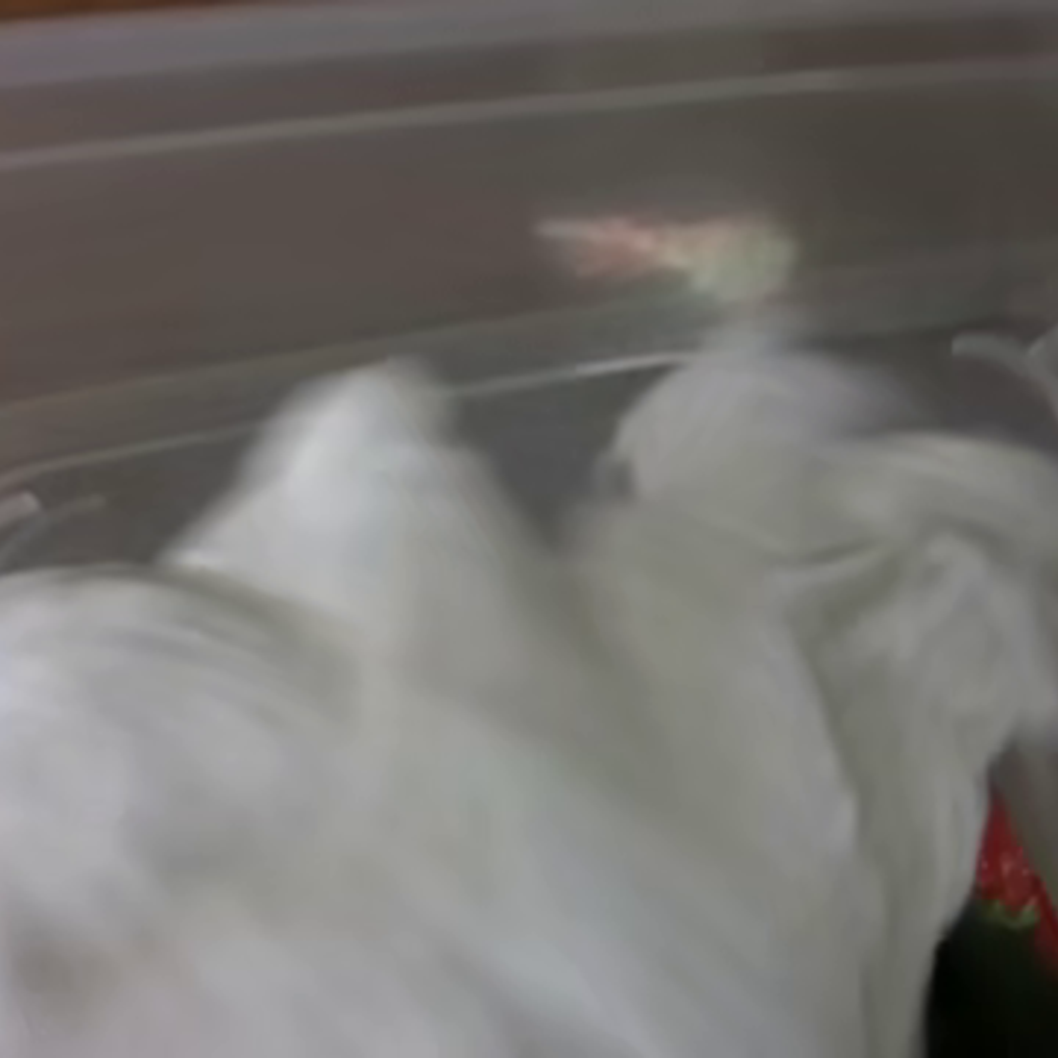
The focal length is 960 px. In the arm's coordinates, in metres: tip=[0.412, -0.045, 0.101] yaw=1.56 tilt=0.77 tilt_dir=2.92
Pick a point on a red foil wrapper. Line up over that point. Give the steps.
Red foil wrapper: pixel (1015, 886)
Spot straight below the gripper: (465, 858)
Error right in the picture ≈ 0.120 m
Error up in the picture ≈ -0.006 m
Picture right, in the arm's axes = (cos(yaw), sin(yaw)) = (cos(1.56), sin(1.56)) = (0.011, 1.000)
Picture up, in the arm's axes = (-sin(yaw), cos(yaw)) = (-1.000, 0.011)
Move = error right × picture right + error up × picture up = 0.120 × (0.011, 1.000) + (-0.006) × (-1.000, 0.011) = (0.007, 0.120) m
Target = tip + move = (0.412, -0.045) + (0.007, 0.120) = (0.419, 0.075) m
Distance to move = √(0.007² + 0.120²) = 0.120 m
Lined up before the move (within 0.02 m)? 0.120 ≥ 0.02, so no
